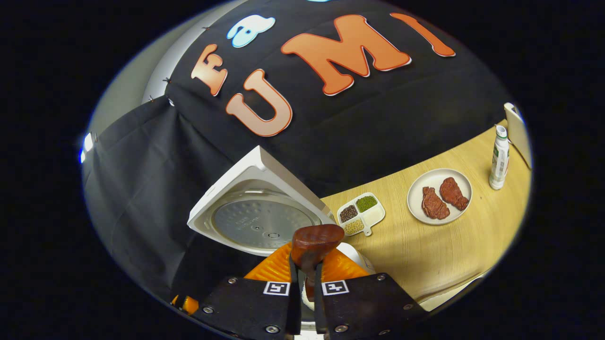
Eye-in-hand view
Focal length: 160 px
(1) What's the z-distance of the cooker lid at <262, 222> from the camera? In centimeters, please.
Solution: 23.2 cm from the camera.
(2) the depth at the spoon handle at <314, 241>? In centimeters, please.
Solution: I'd say 8.2 cm.
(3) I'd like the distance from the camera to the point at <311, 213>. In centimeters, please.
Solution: About 20.9 cm from the camera.
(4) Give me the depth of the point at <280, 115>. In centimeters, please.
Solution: Approximately 59.6 cm.
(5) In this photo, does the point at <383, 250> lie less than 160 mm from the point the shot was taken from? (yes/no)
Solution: No
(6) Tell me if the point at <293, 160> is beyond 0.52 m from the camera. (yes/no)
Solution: Yes
